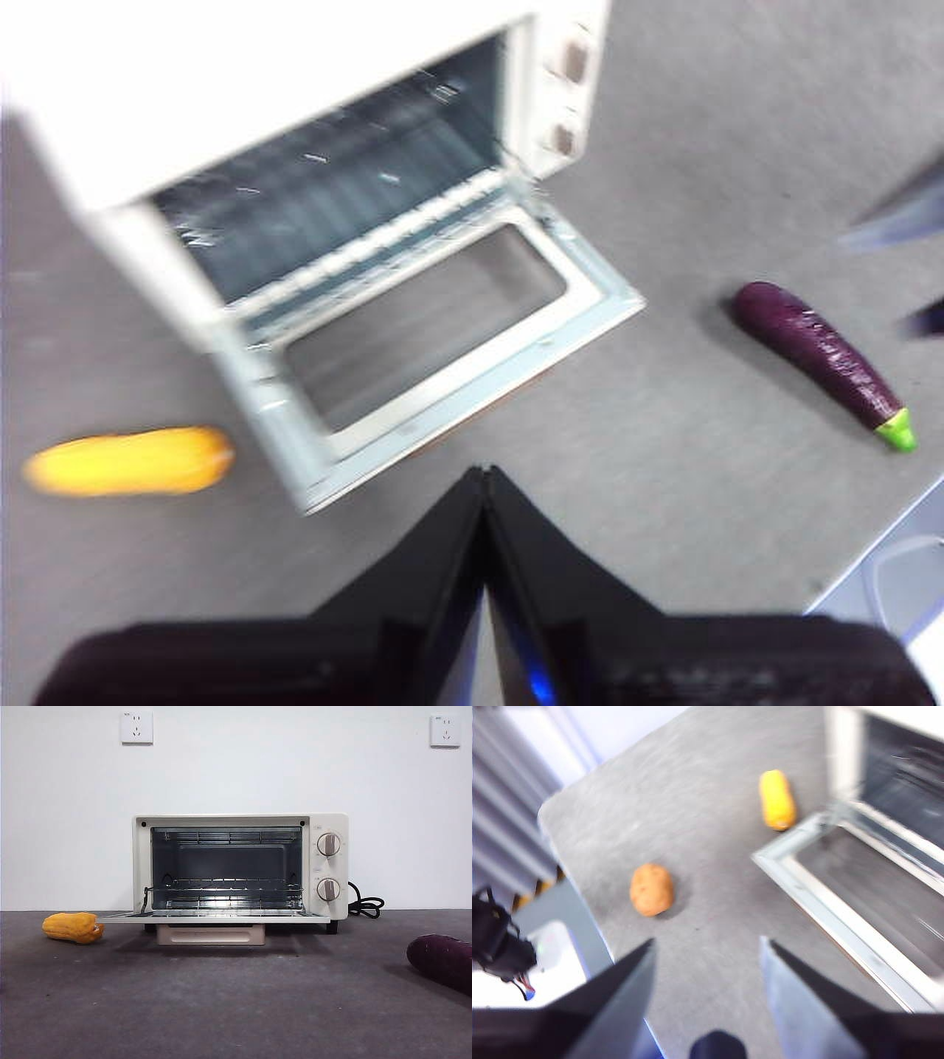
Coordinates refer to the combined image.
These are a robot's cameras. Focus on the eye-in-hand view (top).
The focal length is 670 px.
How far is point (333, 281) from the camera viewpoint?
1.747 ft

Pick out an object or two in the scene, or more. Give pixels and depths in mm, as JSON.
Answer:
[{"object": "oven door", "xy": [445, 345], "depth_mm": 550}]

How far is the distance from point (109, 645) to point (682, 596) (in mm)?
464

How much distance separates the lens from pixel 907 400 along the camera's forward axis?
522 mm

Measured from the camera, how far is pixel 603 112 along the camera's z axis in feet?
2.161

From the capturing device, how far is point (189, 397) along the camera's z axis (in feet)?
1.745

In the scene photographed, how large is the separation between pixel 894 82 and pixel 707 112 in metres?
0.197

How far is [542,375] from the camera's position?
537 millimetres

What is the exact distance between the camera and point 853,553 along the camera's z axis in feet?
1.557

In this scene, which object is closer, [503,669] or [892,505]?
[503,669]

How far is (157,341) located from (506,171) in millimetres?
320

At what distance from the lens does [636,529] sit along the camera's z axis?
0.483m

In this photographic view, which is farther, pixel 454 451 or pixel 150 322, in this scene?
pixel 150 322

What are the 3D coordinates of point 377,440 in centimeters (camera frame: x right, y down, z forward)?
(-7.4, 6.1, 47.4)

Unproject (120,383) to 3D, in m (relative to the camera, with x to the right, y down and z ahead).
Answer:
(-0.290, 0.023, 0.539)

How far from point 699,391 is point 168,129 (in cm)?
41.0

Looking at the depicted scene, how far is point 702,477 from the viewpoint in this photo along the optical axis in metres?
0.499

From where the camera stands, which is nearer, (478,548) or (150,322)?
(478,548)
